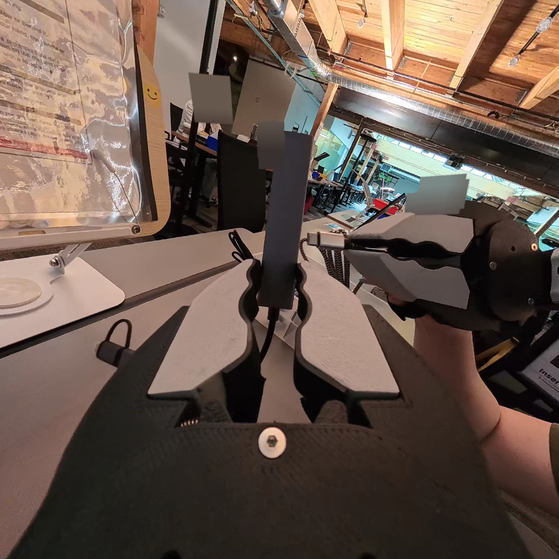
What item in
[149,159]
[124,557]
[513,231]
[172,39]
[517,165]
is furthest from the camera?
[517,165]

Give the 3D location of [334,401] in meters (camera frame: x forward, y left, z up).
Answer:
(0.061, -0.014, -0.032)

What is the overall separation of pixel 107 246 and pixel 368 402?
6.541ft

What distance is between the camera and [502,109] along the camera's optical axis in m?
4.35

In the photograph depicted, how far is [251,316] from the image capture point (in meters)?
0.10

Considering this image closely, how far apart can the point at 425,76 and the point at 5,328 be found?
22.550 ft

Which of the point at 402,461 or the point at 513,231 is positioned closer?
the point at 402,461

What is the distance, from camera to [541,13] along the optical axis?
2.83 meters

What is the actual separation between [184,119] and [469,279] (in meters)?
3.25

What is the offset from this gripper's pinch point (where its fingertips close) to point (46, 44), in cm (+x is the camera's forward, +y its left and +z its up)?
(7.2, 21.5, 20.8)

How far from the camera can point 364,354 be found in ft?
0.24

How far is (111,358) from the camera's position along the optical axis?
0.30 m

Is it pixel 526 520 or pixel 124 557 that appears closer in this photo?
pixel 124 557

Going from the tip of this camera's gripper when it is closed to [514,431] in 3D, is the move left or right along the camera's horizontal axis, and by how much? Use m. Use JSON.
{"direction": "right", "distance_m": 0.300}

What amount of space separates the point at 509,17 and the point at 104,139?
17.456 feet

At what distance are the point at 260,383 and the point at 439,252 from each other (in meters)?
0.29

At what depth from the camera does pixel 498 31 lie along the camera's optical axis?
3307mm

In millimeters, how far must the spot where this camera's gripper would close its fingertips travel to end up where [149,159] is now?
301

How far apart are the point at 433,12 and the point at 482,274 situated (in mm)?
5638

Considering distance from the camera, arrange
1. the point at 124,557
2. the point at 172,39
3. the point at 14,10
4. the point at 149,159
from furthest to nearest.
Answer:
the point at 172,39, the point at 149,159, the point at 14,10, the point at 124,557

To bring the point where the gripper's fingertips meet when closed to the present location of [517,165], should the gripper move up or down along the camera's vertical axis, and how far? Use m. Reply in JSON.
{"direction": "up", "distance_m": 2.305}

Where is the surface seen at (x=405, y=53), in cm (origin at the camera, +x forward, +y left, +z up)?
(468.0, -251.8, 450.5)

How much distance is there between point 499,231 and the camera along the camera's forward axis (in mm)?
164

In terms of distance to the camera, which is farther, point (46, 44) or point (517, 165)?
point (517, 165)

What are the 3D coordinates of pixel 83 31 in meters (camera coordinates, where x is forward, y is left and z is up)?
(0.236, 0.197, 0.250)

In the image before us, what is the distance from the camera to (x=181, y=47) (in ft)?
13.47

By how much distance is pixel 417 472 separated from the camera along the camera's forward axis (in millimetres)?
46
